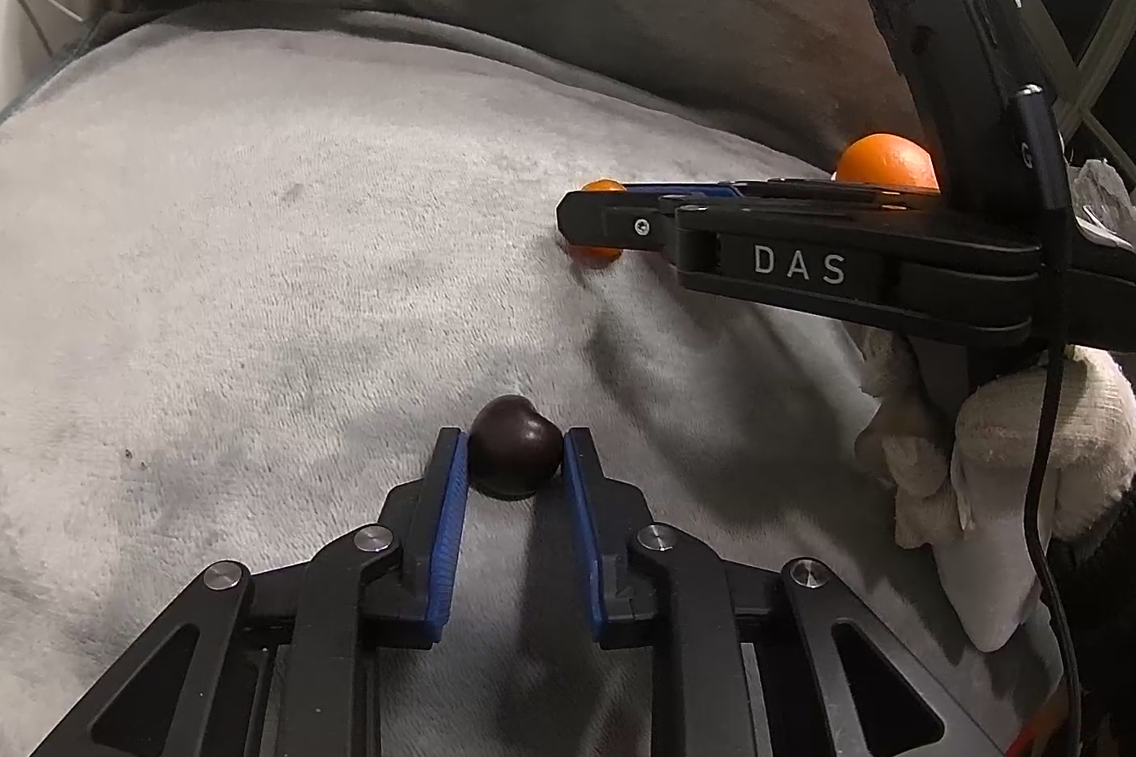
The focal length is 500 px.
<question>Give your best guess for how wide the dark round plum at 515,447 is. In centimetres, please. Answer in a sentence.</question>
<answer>Side to side, the width of the dark round plum at 515,447 is about 2.4 cm.</answer>
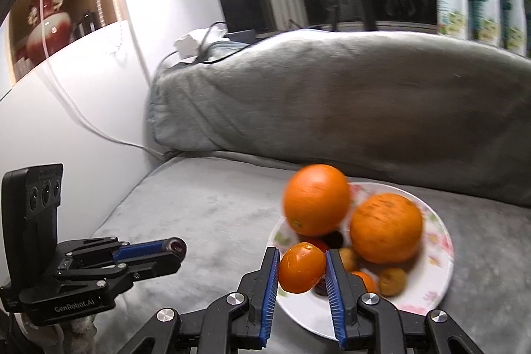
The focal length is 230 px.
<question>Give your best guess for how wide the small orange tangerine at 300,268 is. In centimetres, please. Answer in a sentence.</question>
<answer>Side to side, the width of the small orange tangerine at 300,268 is about 2.3 cm.</answer>
